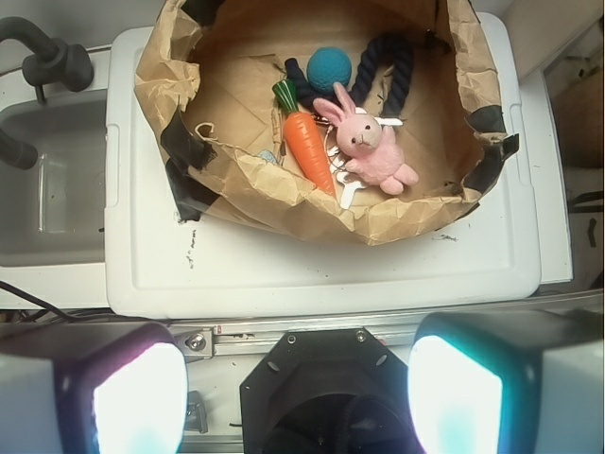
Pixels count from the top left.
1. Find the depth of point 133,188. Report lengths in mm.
About 287 mm
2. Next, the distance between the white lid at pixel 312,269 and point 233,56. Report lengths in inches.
About 8.4 in
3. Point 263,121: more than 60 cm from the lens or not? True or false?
False
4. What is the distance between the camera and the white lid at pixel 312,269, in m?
About 0.276 m
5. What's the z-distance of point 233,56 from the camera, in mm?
About 291 mm
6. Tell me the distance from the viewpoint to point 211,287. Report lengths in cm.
About 27.7 cm
